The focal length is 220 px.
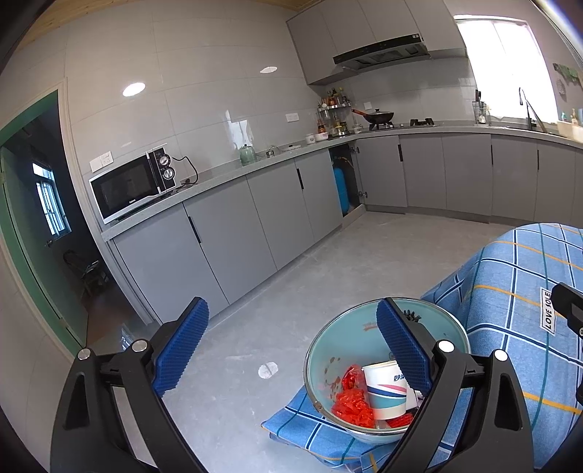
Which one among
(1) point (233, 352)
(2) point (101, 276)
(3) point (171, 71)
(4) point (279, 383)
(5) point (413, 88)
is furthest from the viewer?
(2) point (101, 276)

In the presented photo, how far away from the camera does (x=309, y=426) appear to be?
0.339 metres

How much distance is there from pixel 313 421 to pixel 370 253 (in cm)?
131.4

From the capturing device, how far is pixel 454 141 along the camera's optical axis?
4.139 feet

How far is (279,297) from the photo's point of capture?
4.452 ft

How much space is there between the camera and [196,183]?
109.8 centimetres

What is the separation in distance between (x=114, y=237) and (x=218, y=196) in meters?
0.569

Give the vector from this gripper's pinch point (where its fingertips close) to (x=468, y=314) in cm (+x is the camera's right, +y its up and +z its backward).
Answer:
(25.9, -7.6, -10.9)

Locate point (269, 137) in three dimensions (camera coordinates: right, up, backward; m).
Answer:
(-0.208, 0.937, -1.923)

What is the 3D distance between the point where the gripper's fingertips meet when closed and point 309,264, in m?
1.485

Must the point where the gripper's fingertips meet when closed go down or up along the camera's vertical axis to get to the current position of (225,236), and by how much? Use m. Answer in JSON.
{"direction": "up", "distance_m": 0.046}

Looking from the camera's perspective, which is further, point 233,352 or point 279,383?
point 233,352

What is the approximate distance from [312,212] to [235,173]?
0.681 m

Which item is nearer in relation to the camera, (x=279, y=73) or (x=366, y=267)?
(x=366, y=267)

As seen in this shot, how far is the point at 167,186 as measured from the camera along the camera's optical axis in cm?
100.6

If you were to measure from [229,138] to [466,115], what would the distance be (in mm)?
2219

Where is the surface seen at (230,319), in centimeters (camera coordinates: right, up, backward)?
(-37.1, -48.6, -126.2)

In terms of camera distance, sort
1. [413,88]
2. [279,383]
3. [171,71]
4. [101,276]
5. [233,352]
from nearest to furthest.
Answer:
[279,383], [233,352], [171,71], [413,88], [101,276]

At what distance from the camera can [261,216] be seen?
1.320m

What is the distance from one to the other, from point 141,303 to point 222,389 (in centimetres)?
92.3

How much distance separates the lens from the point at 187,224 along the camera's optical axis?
1.015 meters

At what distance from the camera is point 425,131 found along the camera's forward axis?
1.389 m

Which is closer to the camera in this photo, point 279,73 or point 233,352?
point 233,352

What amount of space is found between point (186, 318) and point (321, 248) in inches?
66.90

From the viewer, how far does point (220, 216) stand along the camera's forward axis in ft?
3.719

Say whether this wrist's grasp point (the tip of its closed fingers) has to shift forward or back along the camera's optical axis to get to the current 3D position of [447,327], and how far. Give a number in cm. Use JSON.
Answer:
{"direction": "forward", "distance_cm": 11.7}

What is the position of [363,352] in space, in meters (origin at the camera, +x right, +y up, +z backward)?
(0.129, -0.204, -0.354)
